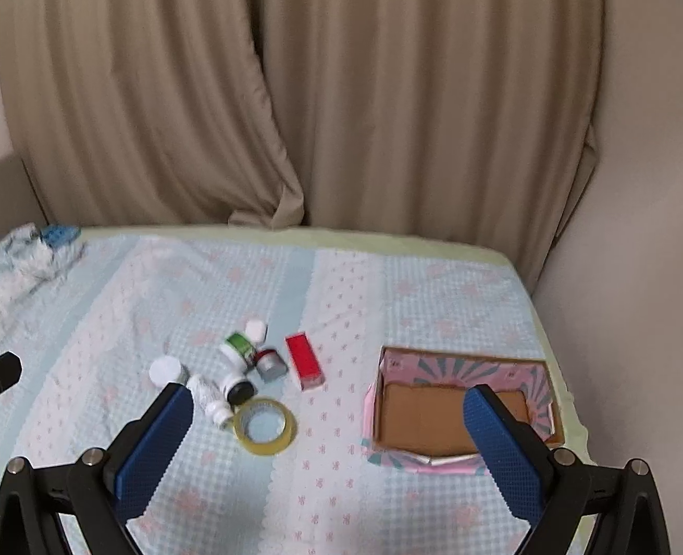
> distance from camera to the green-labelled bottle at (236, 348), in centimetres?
55.6 cm.
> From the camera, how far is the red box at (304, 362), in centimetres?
56.4 cm.
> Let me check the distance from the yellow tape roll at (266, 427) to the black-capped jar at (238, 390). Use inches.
3.2 in.
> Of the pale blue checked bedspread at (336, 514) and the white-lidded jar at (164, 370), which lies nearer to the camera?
The pale blue checked bedspread.
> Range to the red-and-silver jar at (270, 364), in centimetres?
55.5 cm.
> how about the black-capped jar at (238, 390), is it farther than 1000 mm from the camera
No.
